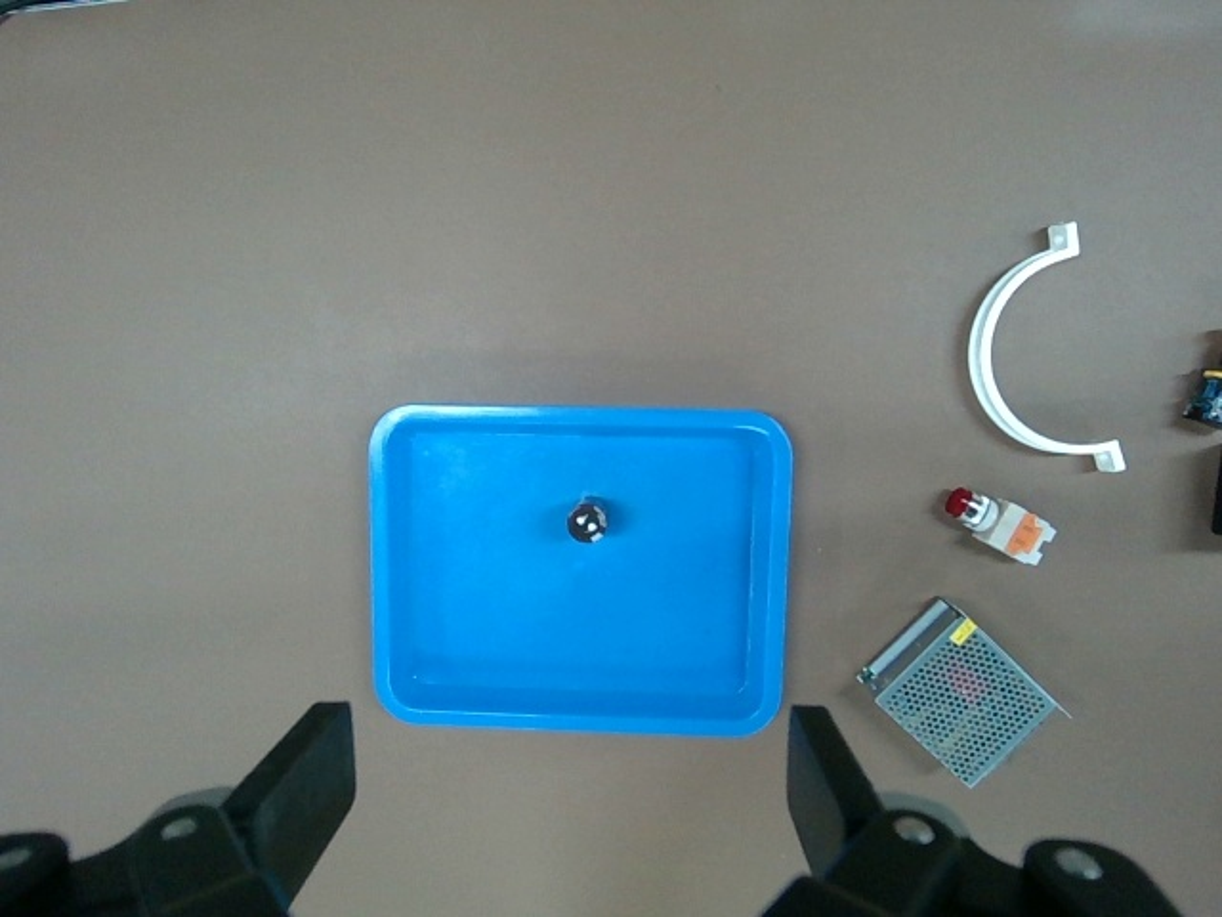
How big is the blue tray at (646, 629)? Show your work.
Physical size ≈ 32.7 cm
Edges: (372, 565), (785, 574)
Size in pixels = √((785 - 372)² + (574 - 565)²) = 413 px
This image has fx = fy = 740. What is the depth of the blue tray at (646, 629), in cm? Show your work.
Depth = focal length · physical size / size in pixels = 740 · 32.7 / 413 = 58.6 cm
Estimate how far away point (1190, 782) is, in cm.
61.2
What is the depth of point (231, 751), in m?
0.636
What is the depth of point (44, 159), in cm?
59.7
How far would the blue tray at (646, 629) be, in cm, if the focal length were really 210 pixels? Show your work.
Depth = focal length · physical size / size in pixels = 210 · 32.7 / 413 = 16.6 cm
